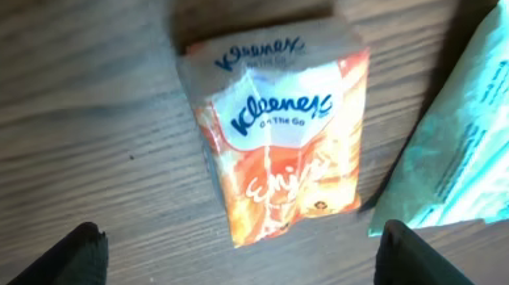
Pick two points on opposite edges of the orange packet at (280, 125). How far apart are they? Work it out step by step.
Physical span ≈ 4.8 cm
Edges: (210, 148), (365, 98)
Apparent span = √((365 - 210)² + (148 - 98)²) = 163 px
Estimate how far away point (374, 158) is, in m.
0.191
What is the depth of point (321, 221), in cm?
21.4
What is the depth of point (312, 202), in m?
0.153
